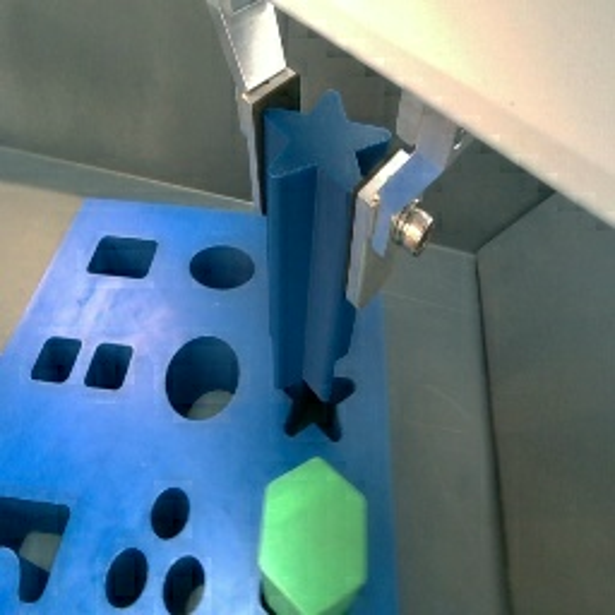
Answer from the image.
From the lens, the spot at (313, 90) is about 0.316 meters away.
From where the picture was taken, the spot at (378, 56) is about 0.079 meters away.
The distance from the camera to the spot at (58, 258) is 0.261 meters.
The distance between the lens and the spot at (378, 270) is 0.125 meters.
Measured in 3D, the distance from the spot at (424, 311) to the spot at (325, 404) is 0.139 meters.
